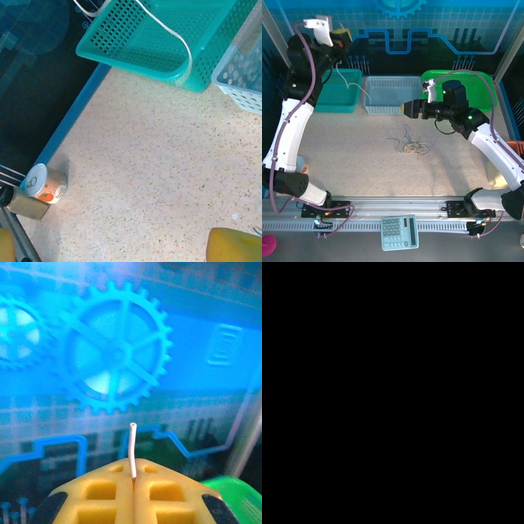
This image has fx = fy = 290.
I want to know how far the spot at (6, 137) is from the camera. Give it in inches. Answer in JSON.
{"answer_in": 27.8}

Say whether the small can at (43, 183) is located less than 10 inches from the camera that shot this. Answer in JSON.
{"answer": false}

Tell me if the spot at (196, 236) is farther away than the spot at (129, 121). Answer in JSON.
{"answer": false}

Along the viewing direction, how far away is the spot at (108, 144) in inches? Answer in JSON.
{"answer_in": 23.9}

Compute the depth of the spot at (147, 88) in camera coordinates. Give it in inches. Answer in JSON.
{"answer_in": 24.2}

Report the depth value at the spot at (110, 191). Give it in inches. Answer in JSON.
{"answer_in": 21.3}

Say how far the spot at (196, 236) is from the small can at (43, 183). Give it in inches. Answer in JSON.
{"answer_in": 12.7}

